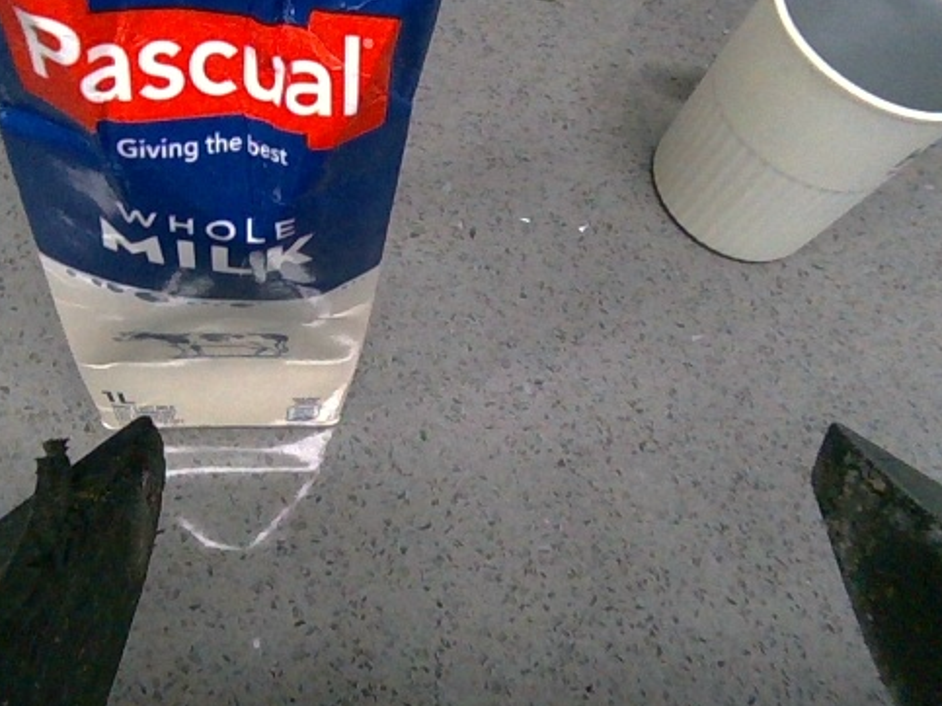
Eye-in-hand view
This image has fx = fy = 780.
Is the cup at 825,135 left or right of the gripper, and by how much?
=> right by 0.130 m
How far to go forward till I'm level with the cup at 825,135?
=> 0.176 m
